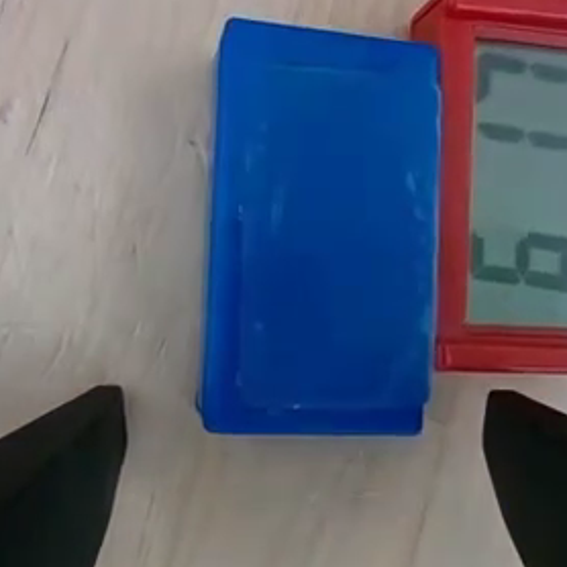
Direction check: does moving the red clock to the dark blue block seen at (321, 286) mean going left or right in the image? Answer in JSON. -> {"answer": "left"}
The red clock is the goal: which vertical direction on screen gets the dark blue block seen at (321, 286) there? Answer in JSON. -> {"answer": "up"}
In this gripper camera view, is the dark blue block seen at (321, 286) too wide to fit between fingers that open to 6 cm? Answer in JSON. -> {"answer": false}
